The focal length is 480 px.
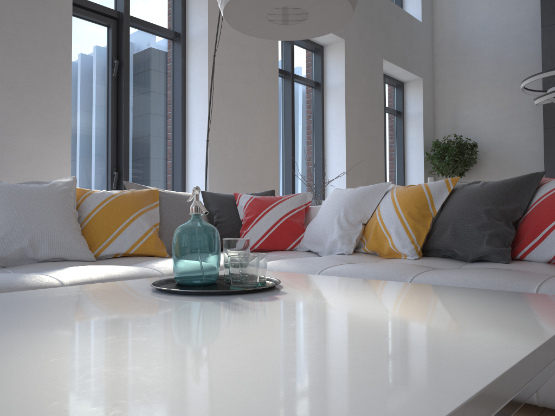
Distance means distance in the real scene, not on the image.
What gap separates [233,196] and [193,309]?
2.39m

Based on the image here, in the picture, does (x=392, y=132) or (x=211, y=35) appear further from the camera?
(x=392, y=132)

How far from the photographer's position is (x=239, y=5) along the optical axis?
1.88 m

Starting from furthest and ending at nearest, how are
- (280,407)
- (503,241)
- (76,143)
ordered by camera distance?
(76,143), (503,241), (280,407)

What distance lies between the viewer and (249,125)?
491cm

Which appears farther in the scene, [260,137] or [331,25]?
[260,137]

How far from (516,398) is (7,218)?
2.17 m

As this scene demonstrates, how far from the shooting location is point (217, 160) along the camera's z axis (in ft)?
15.0

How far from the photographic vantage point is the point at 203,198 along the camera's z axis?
3.33 meters

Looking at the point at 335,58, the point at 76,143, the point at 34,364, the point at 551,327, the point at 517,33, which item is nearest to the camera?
the point at 34,364

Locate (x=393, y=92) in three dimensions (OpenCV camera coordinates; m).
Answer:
(1.97, -1.97, 8.19)

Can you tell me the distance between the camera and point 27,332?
2.38 feet

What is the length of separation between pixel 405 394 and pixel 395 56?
747cm

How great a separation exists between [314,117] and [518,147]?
131 inches

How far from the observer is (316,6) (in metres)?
1.89

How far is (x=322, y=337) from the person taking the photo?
68 centimetres

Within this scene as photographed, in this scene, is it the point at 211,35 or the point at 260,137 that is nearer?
the point at 211,35

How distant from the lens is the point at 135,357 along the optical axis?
58cm

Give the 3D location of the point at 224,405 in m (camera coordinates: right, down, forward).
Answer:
(-0.05, 0.18, 0.43)

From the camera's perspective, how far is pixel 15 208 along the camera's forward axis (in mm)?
2171

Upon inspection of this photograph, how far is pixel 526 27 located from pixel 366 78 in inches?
112

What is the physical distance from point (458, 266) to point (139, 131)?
3320 millimetres

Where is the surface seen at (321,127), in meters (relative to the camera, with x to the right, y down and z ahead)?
(0.59, -1.08, 6.42)
